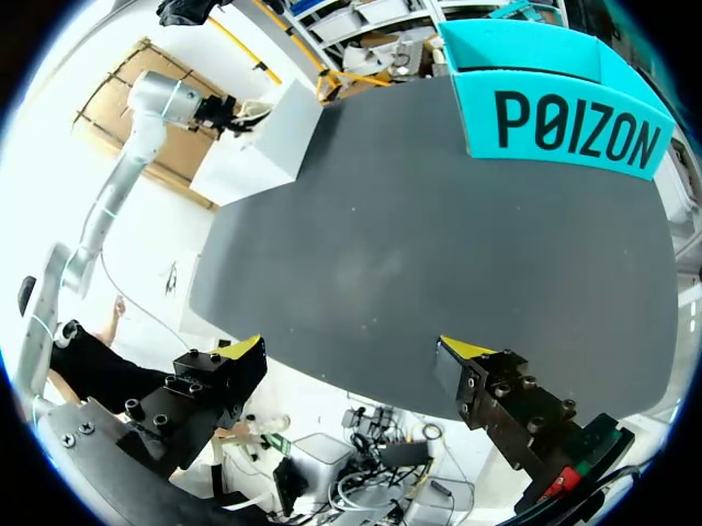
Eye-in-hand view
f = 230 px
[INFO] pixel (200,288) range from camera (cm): 60.3
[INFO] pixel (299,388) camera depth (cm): 115.9
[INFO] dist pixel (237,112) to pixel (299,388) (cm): 192.1
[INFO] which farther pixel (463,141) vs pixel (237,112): pixel (237,112)
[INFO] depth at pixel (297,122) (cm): 49.8
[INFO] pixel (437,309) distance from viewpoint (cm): 27.1
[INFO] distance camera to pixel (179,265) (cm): 117.2
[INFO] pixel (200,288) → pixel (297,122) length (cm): 55.8
